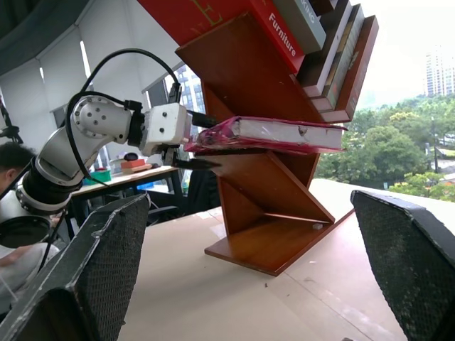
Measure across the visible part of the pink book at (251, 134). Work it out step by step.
Real span ≈ 17.0 cm
Endpoints: (198, 134), (342, 136)
Apparent span = √((342 − 198)² + (136 − 134)²) = 144 px
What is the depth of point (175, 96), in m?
0.354
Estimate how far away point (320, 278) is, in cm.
35.6
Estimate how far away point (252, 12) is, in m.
0.313
